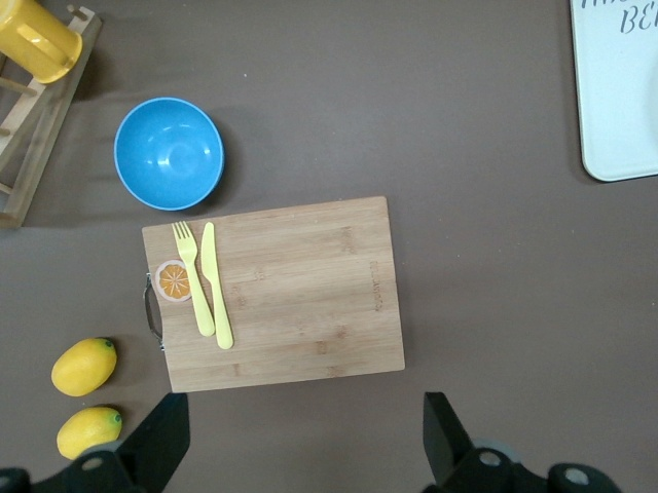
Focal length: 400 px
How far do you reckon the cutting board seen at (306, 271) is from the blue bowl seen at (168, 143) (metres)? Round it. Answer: 0.24m.
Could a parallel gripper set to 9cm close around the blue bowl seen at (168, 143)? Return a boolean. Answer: False
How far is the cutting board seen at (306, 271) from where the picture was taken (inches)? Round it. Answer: 21in.
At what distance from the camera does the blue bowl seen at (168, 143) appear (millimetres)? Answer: 513mm.
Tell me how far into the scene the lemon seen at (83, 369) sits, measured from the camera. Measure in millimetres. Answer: 517mm.
